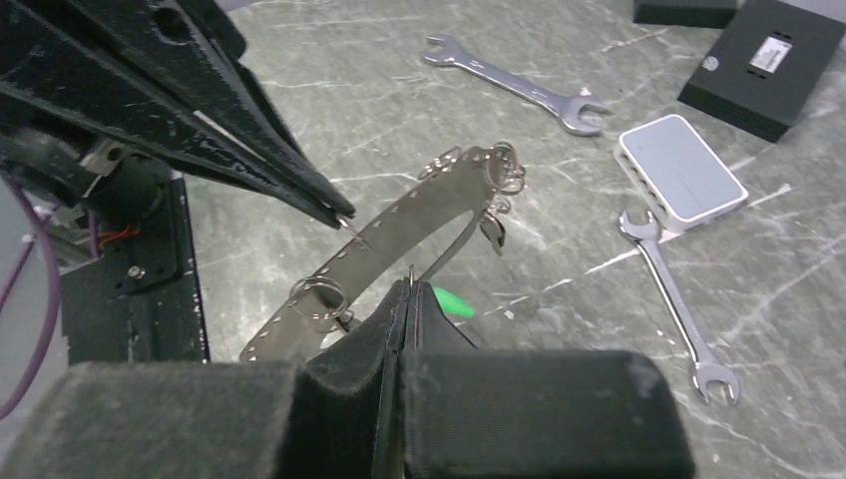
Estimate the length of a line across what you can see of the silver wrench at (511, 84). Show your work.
Real size ≈ 18.1 cm
Endpoints: (433, 51), (579, 113)
Apparent size = √((579 − 433)² + (113 − 51)²) = 159 px
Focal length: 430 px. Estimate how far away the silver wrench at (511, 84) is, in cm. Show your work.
Depth = focal length × real size / apparent size = 430 × 18.1 / 159 = 48.9 cm
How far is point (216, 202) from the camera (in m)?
0.44
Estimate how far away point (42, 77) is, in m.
0.10
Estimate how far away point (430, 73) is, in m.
0.49
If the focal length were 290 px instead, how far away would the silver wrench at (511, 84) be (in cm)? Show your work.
Depth = focal length × real size / apparent size = 290 × 18.1 / 159 = 33.0 cm
